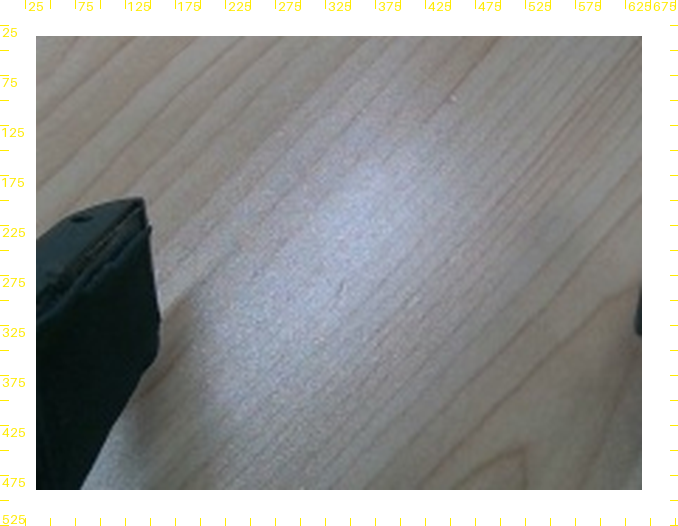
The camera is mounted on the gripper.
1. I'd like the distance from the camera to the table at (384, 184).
12.4 cm or so.
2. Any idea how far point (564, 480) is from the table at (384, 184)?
Straight line: 6.4 cm.
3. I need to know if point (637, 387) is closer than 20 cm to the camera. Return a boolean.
true
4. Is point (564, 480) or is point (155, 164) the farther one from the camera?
Point (155, 164), I'd say.
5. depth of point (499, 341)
It's about 11.2 cm away.
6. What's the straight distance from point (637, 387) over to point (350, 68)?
I get 8.8 cm.
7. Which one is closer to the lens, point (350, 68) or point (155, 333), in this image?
That would be point (155, 333).
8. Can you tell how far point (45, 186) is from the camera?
12.3 cm from the camera.
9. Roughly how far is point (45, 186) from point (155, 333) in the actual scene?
Somewhere around 4.1 cm.
